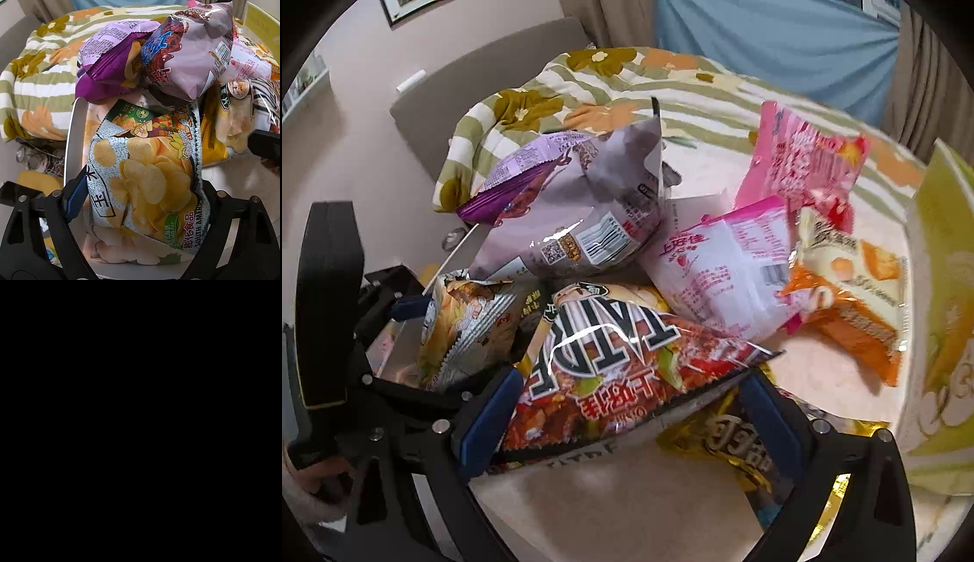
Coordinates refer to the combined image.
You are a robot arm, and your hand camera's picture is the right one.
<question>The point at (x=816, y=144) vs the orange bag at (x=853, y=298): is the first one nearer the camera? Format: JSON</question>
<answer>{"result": false}</answer>
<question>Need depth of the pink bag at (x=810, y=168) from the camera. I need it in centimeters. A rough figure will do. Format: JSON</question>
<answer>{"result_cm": 15}</answer>
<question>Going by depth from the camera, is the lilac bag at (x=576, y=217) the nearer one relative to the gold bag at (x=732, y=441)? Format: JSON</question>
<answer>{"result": false}</answer>
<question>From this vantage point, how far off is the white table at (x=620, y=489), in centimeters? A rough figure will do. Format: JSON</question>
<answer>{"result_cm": 13}</answer>
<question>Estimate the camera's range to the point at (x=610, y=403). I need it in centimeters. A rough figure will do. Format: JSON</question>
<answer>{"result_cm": 9}</answer>
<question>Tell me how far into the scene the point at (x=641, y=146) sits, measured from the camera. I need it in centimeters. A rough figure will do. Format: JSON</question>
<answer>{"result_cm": 11}</answer>
